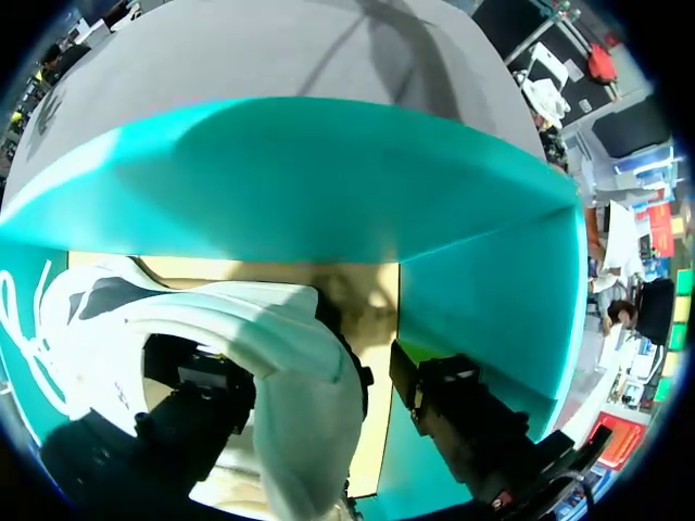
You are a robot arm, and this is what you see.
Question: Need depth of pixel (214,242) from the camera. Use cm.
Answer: 10.1

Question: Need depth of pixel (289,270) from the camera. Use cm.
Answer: 15.5

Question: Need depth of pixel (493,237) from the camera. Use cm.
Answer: 7.3

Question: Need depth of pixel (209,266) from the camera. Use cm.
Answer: 14.7

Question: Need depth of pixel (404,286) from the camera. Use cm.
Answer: 15.7

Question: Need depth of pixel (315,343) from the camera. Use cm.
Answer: 7.9

